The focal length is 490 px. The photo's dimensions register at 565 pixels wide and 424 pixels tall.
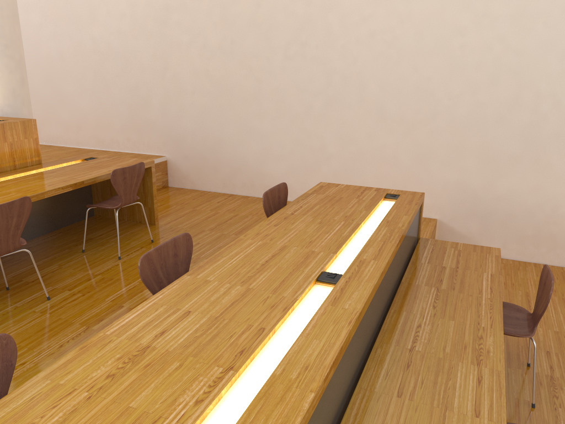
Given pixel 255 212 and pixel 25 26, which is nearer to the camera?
pixel 255 212

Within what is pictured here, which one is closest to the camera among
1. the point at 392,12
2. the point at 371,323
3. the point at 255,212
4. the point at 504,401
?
the point at 504,401

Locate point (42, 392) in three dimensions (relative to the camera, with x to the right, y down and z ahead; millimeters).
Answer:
(-646, 485, 1318)

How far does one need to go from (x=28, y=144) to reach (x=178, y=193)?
6.07ft

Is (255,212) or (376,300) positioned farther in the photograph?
(255,212)

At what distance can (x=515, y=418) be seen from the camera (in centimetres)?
256

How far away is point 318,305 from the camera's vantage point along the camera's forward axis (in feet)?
6.07

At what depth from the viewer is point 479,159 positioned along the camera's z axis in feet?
14.8

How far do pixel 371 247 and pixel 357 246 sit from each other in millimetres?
93

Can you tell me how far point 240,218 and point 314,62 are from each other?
1.72 meters

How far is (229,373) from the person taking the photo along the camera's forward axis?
1405mm

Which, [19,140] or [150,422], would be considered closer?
[150,422]

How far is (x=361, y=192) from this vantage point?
11.0 feet

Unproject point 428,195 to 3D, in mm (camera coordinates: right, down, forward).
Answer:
(1428, -165, 4789)

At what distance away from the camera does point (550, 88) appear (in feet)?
13.6

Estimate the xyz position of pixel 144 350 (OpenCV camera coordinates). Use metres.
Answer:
(-0.43, 0.43, 1.51)

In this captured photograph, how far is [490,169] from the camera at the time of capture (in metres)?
4.51

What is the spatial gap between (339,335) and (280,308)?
262 millimetres

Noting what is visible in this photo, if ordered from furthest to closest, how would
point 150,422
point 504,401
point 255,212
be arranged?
1. point 255,212
2. point 504,401
3. point 150,422

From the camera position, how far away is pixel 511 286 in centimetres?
409

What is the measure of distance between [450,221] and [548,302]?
7.68 feet

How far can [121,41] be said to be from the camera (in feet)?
18.6

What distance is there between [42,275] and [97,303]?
678 mm
